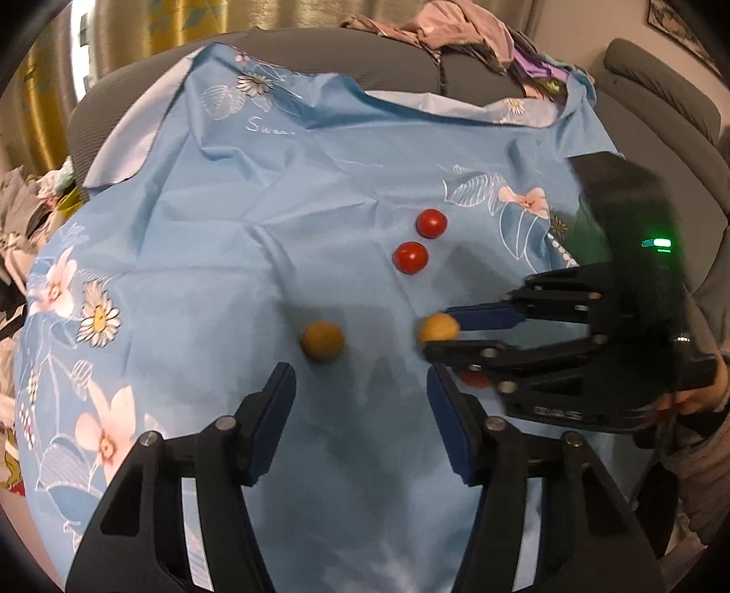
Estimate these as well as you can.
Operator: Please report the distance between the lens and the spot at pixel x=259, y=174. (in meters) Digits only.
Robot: 0.283
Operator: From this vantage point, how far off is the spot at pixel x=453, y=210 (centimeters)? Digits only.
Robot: 28.1
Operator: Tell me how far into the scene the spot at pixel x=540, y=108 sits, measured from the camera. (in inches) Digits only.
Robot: 18.5
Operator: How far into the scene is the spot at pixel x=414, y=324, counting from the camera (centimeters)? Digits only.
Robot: 20.6
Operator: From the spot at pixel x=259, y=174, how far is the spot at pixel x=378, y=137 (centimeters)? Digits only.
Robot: 22.0
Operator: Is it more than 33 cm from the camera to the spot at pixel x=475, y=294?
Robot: no
